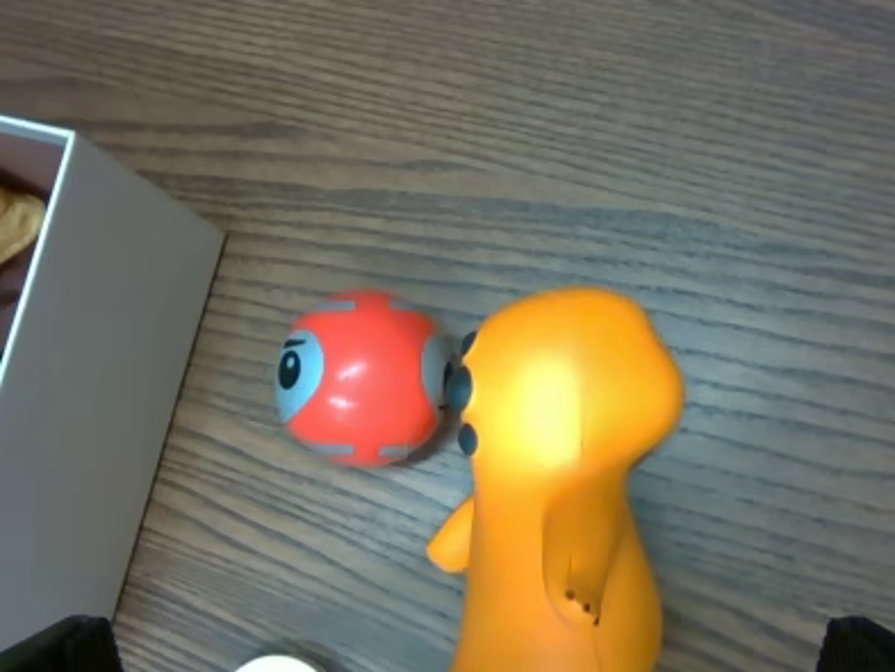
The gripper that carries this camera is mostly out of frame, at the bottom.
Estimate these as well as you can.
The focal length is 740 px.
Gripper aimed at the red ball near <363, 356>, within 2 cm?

No

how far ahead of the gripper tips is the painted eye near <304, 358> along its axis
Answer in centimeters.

Roughly 13.9 cm.

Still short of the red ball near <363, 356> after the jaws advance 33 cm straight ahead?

No

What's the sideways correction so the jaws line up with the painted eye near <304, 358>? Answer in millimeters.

About 47 mm left, I think.

